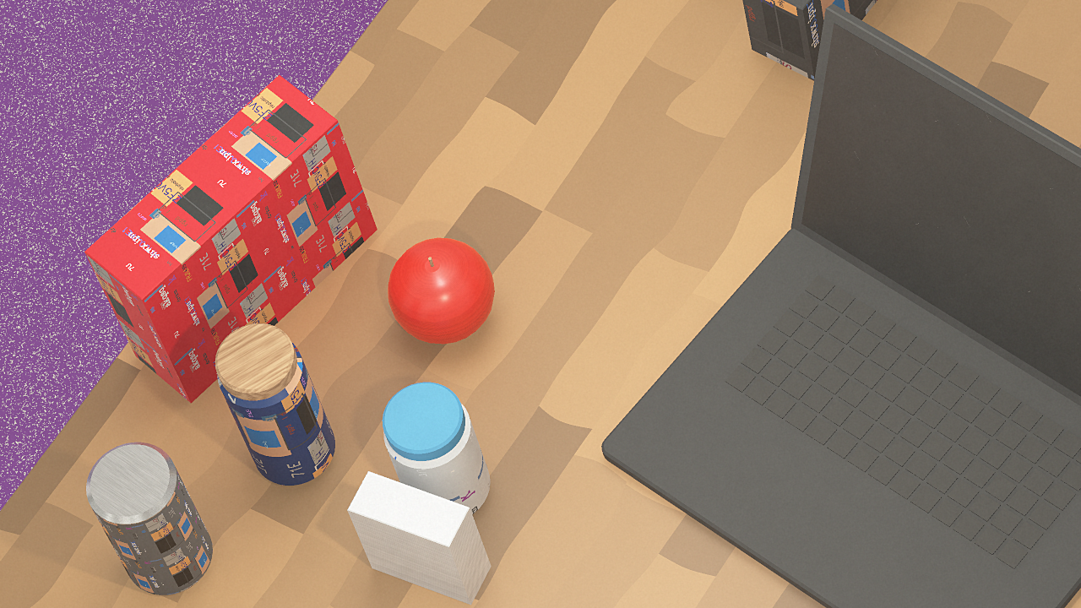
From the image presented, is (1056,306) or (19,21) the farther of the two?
(19,21)

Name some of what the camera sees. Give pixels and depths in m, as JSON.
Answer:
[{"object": "jar", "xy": [274, 404], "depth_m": 2.729}, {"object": "can", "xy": [149, 518], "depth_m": 2.704}]

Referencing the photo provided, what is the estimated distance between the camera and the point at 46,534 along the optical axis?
2.847 meters

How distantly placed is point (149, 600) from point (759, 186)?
1.827 ft

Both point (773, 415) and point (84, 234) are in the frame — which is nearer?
point (773, 415)

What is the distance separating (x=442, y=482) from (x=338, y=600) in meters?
0.124

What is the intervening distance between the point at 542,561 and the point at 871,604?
24.4cm

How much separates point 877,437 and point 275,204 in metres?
0.472

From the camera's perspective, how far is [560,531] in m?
2.781

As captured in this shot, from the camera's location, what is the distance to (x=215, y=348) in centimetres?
286.6

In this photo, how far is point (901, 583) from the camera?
270.4 cm

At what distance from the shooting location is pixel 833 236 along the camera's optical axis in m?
2.841

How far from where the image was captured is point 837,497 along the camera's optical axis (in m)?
2.747

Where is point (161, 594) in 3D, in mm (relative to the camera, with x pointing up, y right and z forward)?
(-213, -277, 2800)

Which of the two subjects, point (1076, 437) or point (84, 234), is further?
point (84, 234)

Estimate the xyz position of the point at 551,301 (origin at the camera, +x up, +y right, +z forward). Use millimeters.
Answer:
(2, 8, 2882)

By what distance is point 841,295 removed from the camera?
2.831 metres

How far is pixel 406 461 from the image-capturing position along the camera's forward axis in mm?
2723
